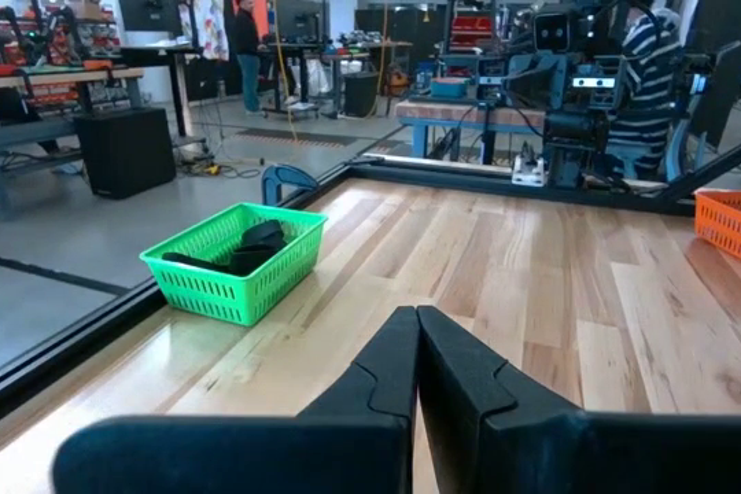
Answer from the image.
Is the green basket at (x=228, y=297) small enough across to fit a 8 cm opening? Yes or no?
no
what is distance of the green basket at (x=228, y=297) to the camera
approx. 14.3 in
